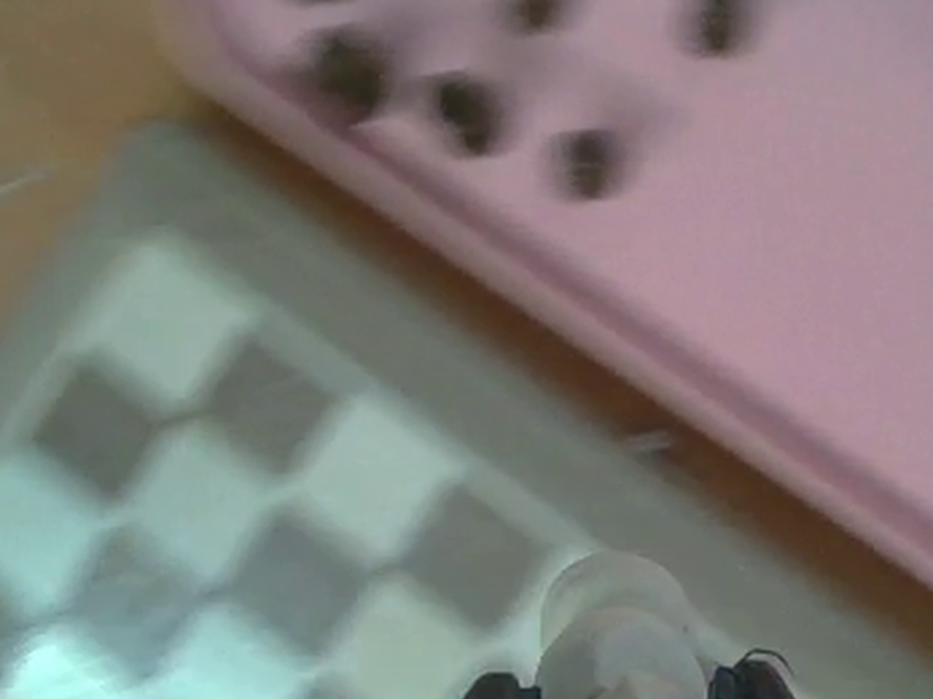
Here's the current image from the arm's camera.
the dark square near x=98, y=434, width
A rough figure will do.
25 millimeters
